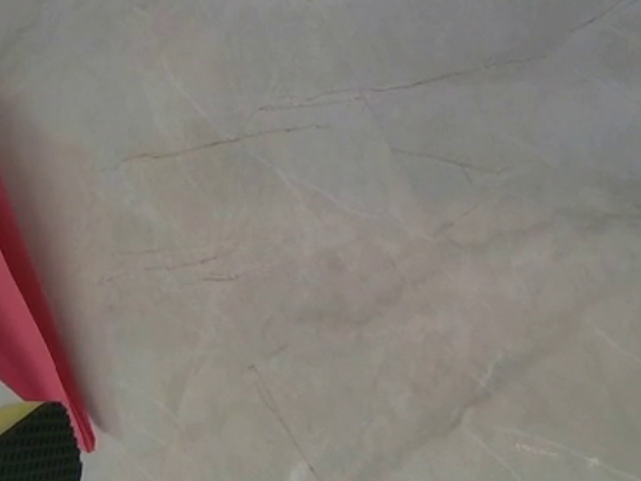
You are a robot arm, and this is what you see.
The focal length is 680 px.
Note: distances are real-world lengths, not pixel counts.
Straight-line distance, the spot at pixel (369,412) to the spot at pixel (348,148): 6.5 centimetres.
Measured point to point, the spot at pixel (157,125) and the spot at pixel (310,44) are 5.2 centimetres apart.
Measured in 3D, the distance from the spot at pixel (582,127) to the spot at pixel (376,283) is 6.2 centimetres.
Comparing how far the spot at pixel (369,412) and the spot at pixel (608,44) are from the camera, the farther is the spot at pixel (369,412).
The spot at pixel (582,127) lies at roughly 14.6 centimetres from the camera.
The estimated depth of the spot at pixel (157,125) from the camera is 19.7 centimetres.
